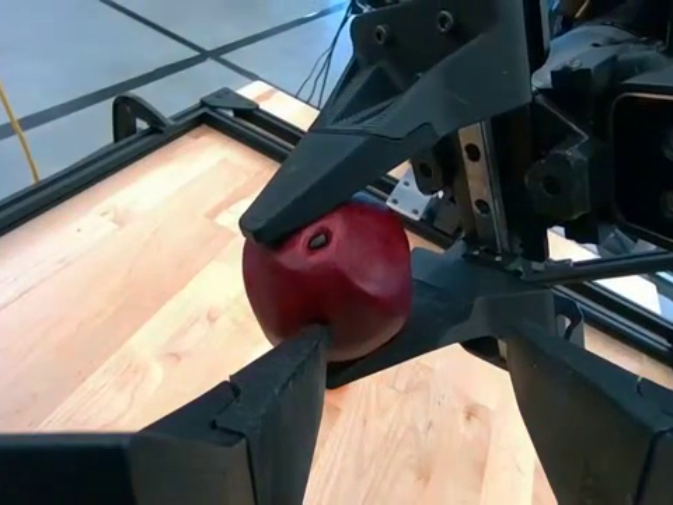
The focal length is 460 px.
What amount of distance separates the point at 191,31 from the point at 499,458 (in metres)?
3.072

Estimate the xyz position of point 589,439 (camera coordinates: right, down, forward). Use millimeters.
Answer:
(40, 30, 68)

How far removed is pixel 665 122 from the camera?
0.376 ft

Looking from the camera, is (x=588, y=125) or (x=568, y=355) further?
(x=588, y=125)

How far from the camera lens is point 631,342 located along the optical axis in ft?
1.860

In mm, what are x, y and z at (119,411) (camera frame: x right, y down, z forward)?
(-163, 121, 354)

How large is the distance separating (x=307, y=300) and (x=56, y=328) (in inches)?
14.25

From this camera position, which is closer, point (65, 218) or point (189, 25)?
point (65, 218)

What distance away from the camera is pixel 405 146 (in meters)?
0.111

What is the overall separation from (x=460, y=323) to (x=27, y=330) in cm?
37.5

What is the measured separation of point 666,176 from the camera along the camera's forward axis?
0.394ft

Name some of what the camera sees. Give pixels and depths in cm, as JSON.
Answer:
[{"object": "dark-red ball", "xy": [328, 277], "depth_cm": 10.4}]

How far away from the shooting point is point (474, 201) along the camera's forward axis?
157 millimetres

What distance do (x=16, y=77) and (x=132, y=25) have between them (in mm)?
874

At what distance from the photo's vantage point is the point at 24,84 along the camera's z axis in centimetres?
204.3

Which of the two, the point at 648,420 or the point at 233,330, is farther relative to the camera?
the point at 233,330

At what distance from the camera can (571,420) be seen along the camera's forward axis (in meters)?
0.074

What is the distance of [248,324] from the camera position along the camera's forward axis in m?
0.440
